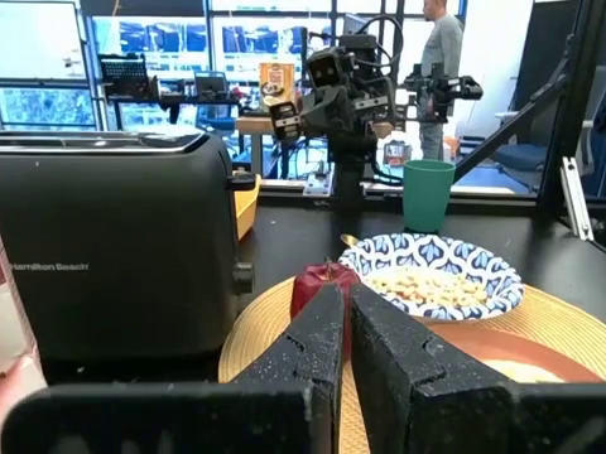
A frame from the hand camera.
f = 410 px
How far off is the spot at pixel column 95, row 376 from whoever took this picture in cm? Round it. 33 cm
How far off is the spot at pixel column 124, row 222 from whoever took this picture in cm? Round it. 29 cm
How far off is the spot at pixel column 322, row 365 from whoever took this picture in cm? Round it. 6 cm
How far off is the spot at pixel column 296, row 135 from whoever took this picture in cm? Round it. 61 cm
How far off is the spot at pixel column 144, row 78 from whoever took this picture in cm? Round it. 396 cm
